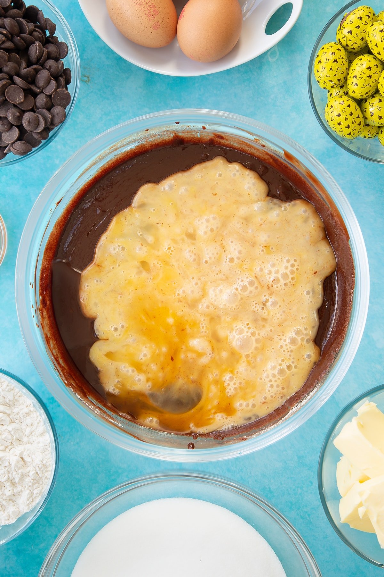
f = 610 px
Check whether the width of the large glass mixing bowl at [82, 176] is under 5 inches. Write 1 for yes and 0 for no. 0
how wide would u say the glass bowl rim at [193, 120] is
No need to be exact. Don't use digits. nine inches
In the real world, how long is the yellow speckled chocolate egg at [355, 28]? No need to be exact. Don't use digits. one inch
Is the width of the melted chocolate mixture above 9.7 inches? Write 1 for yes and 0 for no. 0
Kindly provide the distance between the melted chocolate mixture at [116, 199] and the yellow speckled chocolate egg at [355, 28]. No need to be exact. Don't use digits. seven inches
